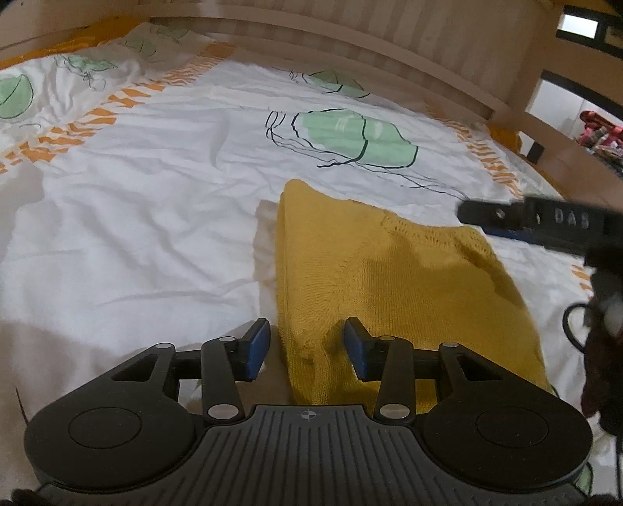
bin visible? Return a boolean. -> False
How far from the camera would you say the surface at column 441, row 105 is, in cm? Don't use digits. -> One hundred six centimetres.
How far is the yellow knit garment at column 389, row 280 from where the picture was taken, in cm? Don't use digits. -> Seventeen centimetres.
Using depth, how far is the bed at column 136, row 233 from the surface at column 374, row 311, in cm? Don't use digits. -> Sixteen centimetres.
